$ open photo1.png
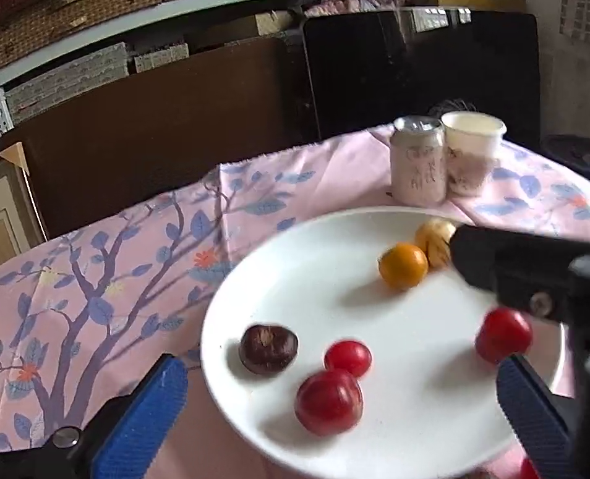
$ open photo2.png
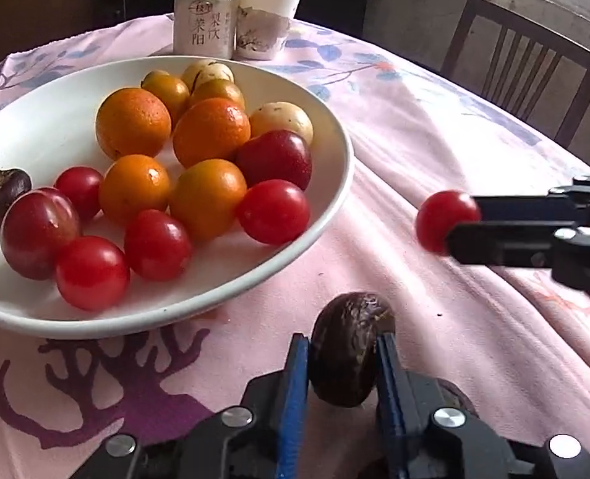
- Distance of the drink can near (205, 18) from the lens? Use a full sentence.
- As far as I can tell, the drink can near (205, 18) is 12 inches from the camera.
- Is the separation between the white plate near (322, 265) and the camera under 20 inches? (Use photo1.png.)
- yes
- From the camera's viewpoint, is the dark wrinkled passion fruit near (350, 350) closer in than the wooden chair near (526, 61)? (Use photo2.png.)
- yes
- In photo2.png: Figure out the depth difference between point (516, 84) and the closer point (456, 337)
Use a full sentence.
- The depth of point (516, 84) exceeds that of point (456, 337) by 22 inches.
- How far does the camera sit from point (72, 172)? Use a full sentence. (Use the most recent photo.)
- Point (72, 172) sits 7 inches from the camera.
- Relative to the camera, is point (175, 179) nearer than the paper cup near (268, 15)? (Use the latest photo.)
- yes
